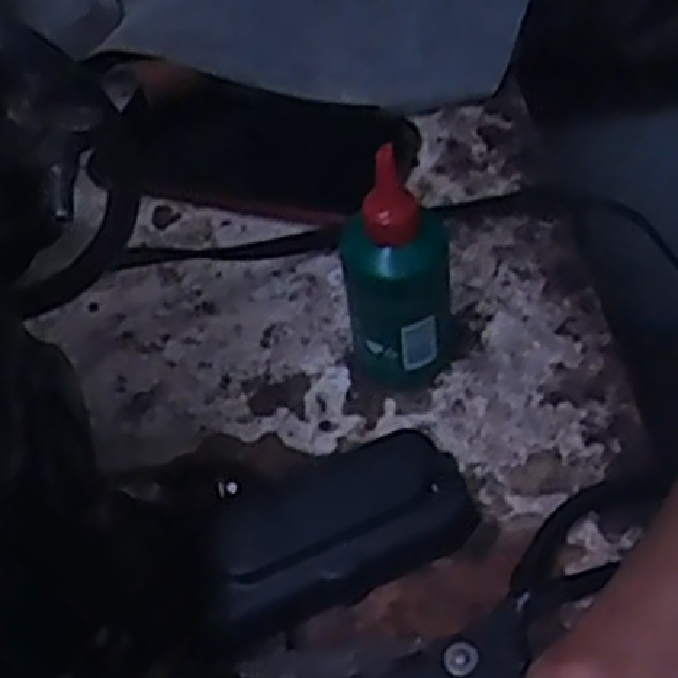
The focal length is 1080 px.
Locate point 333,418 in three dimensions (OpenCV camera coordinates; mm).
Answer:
(-2, 33, 444)

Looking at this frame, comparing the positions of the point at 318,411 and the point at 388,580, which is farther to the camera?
the point at 318,411

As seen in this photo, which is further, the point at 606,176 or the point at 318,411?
the point at 606,176

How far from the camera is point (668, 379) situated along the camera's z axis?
0.992m

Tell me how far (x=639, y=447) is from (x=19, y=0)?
41.9cm

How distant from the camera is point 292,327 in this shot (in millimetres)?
476

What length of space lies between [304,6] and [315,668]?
0.343m

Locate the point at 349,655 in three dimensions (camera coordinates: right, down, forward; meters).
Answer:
(0.004, 0.112, 0.380)

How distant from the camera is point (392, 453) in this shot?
415 millimetres

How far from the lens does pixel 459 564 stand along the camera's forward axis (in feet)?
1.310

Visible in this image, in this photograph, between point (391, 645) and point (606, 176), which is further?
point (606, 176)

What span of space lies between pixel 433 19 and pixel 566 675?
377 mm

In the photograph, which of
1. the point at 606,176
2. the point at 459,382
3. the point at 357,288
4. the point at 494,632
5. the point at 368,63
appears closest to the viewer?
the point at 494,632

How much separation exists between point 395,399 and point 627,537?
108mm

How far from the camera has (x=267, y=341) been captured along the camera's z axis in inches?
18.59

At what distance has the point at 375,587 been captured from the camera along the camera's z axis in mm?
398

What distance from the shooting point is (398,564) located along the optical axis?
0.396 m

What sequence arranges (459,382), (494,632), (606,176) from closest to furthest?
(494,632)
(459,382)
(606,176)

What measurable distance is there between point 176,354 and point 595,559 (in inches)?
7.77

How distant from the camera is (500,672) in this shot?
36.6cm

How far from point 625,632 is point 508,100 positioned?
0.332 metres

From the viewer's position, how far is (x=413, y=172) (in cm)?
52.6

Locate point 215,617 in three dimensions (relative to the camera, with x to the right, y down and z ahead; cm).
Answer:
(-4.3, 9.8, 37.8)
